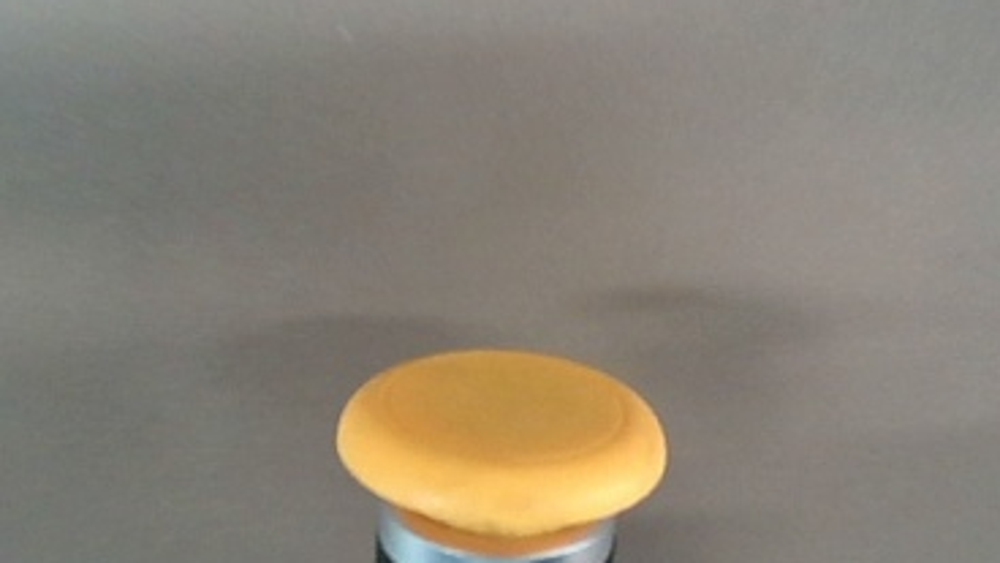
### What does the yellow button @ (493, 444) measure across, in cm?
approximately 3.7cm

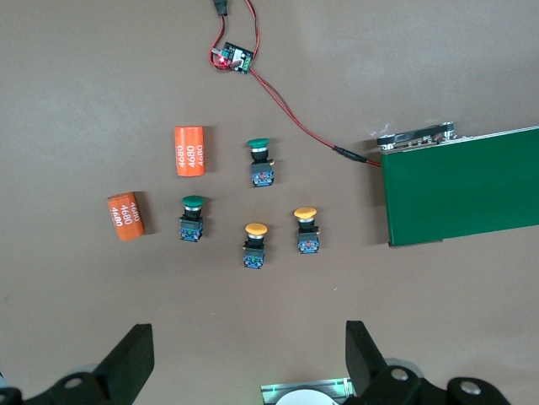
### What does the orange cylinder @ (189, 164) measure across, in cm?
approximately 4.4cm

